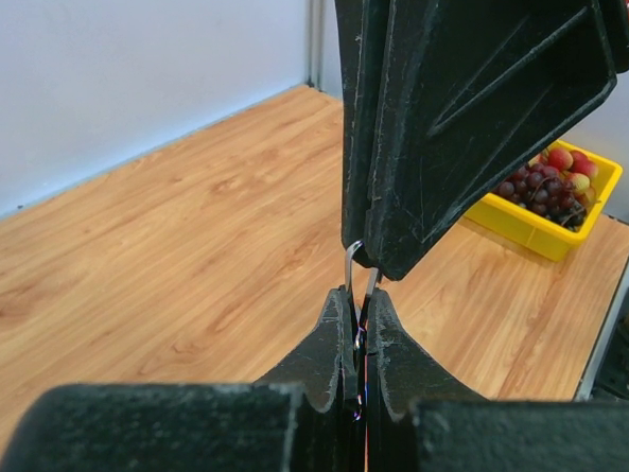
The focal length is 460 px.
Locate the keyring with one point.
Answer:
(350,264)

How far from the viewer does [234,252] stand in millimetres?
616

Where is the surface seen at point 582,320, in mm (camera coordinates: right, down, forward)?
(339, 107, 542)

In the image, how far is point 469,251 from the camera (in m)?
0.628

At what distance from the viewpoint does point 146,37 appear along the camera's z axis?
0.721 m

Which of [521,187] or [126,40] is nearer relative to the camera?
[521,187]

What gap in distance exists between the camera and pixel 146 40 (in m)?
0.725

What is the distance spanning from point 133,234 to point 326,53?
0.602m

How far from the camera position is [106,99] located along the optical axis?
2.352ft

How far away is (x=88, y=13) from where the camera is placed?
2.118 feet

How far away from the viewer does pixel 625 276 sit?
1.970 feet

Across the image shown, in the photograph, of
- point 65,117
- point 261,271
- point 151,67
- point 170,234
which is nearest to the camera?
point 261,271

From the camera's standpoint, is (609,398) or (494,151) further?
(609,398)

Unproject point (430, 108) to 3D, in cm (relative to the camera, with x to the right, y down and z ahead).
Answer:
(2.7, -2.9, 10.3)

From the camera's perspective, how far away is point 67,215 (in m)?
0.660

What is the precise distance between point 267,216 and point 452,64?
0.579m

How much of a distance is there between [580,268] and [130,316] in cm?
58.7

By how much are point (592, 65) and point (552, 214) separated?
0.582 m
